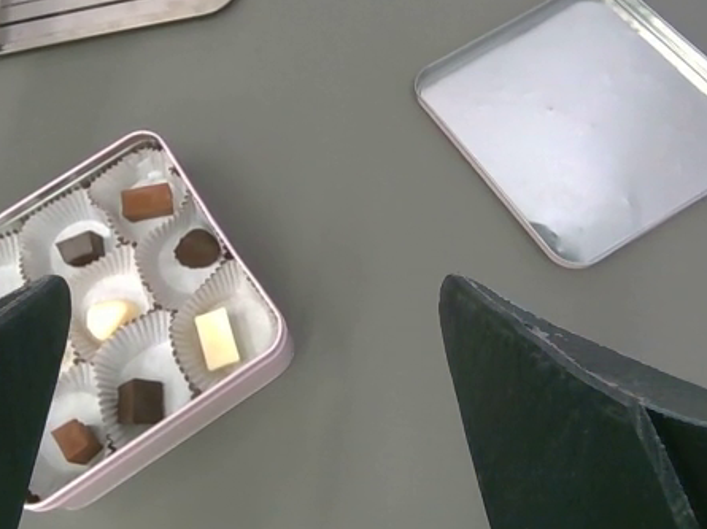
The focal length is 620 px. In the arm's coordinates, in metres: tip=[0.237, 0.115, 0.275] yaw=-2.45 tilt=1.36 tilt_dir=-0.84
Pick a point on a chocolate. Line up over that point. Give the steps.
Chocolate: pixel (139, 396)
Where the gripper would land: (320, 435)
Gap right in the picture ≈ -0.109 m
Gap up in the picture ≈ 0.021 m
Picture right, in the arm's axes = (cos(yaw), sin(yaw)) = (cos(-2.45), sin(-2.45)) = (-0.770, -0.638)
Picture up, in the arm's axes = (-sin(yaw), cos(yaw)) = (0.638, -0.770)
Move = gap right × picture right + gap up × picture up = -0.109 × (-0.770, -0.638) + 0.021 × (0.638, -0.770) = (0.097, 0.053) m
Target = tip + move = (0.237, 0.115) + (0.097, 0.053) = (0.334, 0.168) m
Distance to move = √(0.097² + 0.053²) = 0.111 m
Already lined up (within 0.02 m)? 0.111 ≥ 0.02, so no
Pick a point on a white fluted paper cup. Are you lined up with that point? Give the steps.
White fluted paper cup: pixel (227, 289)
Where the gripper would land: (320, 435)
Gap right in the picture ≈ -0.055 m
Gap up in the picture ≈ 0.089 m
Picture right, in the arm's axes = (cos(yaw), sin(yaw)) = (cos(-2.45), sin(-2.45)) = (-0.770, -0.638)
Picture up, in the arm's axes = (-sin(yaw), cos(yaw)) = (0.638, -0.770)
Move = gap right × picture right + gap up × picture up = -0.055 × (-0.770, -0.638) + 0.089 × (0.638, -0.770) = (0.099, -0.033) m
Target = tip + move = (0.237, 0.115) + (0.099, -0.033) = (0.336, 0.082) m
Distance to move = √(0.099² + (-0.033)²) = 0.104 m
Lined up (within 0.02 m)? 0.104 ≥ 0.02, so no
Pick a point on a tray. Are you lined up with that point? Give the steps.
Tray: pixel (588, 111)
Where the gripper would land: (320, 435)
Gap right in the picture ≈ 0.203 m
Gap up in the picture ≈ 0.217 m
Picture right, in the arm's axes = (cos(yaw), sin(yaw)) = (cos(-2.45), sin(-2.45)) = (-0.770, -0.638)
Picture up, in the arm's axes = (-sin(yaw), cos(yaw)) = (0.638, -0.770)
Move = gap right × picture right + gap up × picture up = 0.203 × (-0.770, -0.638) + 0.217 × (0.638, -0.770) = (-0.018, -0.297) m
Target = tip + move = (0.237, 0.115) + (-0.018, -0.297) = (0.219, -0.182) m
Distance to move = √((-0.018)² + (-0.297)²) = 0.298 m
Lined up (within 0.02 m)? 0.298 ≥ 0.02, so no
